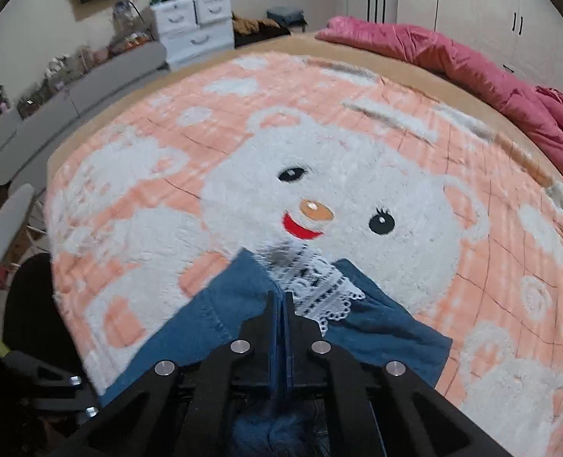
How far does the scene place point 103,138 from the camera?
369 mm

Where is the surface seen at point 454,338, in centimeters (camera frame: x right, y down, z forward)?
(14.8, 9.2, 15.0)

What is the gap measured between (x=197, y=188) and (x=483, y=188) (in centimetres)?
38.3

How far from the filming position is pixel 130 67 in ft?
2.955

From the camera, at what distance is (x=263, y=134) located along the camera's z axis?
324 millimetres

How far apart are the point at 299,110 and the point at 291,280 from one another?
1.018 ft

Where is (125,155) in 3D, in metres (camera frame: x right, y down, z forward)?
(-0.258, -0.125, 0.326)

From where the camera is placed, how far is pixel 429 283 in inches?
7.30

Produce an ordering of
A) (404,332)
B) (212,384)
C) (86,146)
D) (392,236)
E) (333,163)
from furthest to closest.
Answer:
(86,146)
(333,163)
(392,236)
(404,332)
(212,384)

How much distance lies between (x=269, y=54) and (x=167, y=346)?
0.770m

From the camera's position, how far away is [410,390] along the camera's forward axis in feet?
0.158

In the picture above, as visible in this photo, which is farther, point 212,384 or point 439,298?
point 439,298

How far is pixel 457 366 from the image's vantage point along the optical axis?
13.5 cm

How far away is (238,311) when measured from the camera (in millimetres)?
131

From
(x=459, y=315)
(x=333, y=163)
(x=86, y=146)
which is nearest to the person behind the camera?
(x=459, y=315)

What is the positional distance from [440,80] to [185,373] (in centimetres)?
94.3

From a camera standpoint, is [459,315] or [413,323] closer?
[413,323]

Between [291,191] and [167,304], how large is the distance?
0.170 meters

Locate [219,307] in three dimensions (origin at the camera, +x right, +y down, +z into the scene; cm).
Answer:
(-3.7, 4.7, 13.4)

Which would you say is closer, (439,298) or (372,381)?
(372,381)

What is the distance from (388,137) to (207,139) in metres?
0.269

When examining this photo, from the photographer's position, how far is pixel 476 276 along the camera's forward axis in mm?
181

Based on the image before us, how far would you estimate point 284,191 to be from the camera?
10.21 inches
